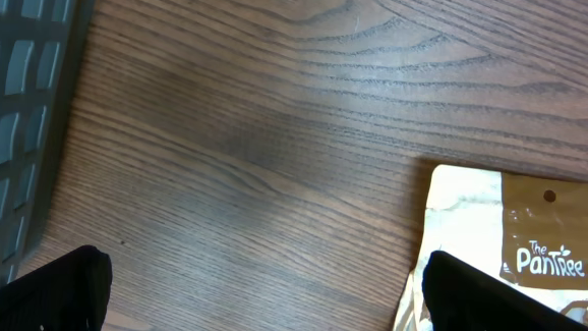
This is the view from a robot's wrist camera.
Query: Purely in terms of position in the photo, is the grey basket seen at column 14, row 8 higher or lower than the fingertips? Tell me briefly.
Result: The grey basket seen at column 14, row 8 is higher in the photo.
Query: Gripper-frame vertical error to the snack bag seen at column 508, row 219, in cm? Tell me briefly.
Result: Go 6.6 cm down.
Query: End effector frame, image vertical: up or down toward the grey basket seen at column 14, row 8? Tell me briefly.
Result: Up, as the camera sees it.
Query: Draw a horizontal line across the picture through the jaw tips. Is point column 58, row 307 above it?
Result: No.
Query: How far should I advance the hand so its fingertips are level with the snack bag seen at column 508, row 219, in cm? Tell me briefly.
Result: 10.4 cm in the pointing direction.
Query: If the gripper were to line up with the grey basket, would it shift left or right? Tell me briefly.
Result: Hmm, left.
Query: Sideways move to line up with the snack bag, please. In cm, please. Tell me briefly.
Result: Should be 16.3 cm right.
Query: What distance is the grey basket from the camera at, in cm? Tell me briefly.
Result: 13.7 cm.
